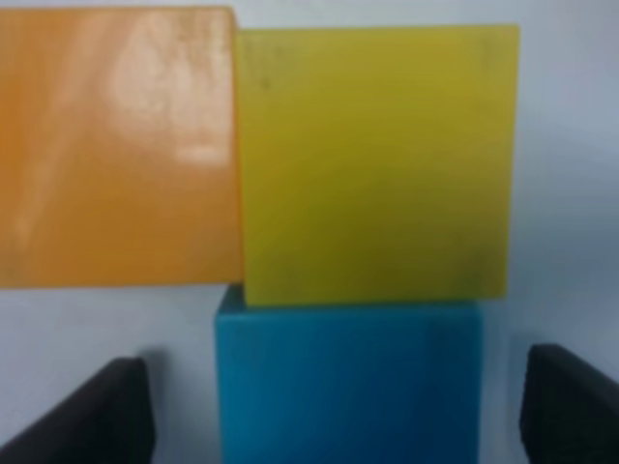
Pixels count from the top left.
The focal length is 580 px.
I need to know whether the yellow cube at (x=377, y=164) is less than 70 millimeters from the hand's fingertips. yes
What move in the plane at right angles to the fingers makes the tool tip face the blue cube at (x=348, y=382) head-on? Getting the TCP in line with the blue cube at (x=348, y=382) takes 2 millimeters right and 16 millimeters up.
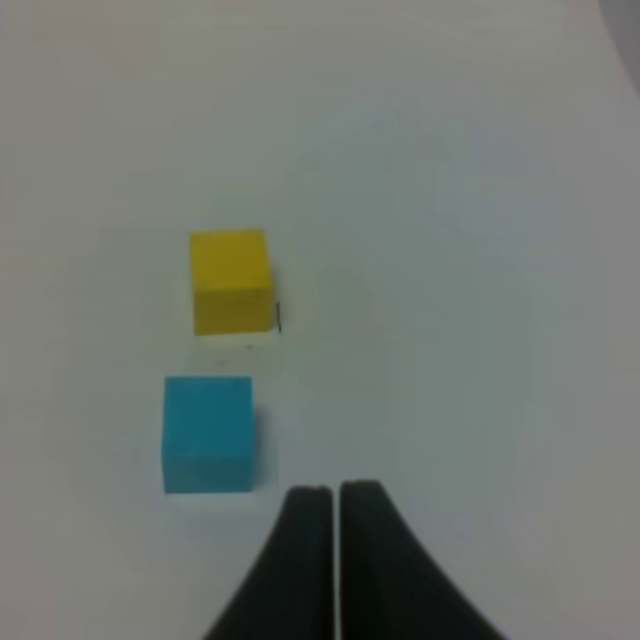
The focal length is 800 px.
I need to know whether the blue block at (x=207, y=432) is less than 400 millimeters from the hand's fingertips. yes
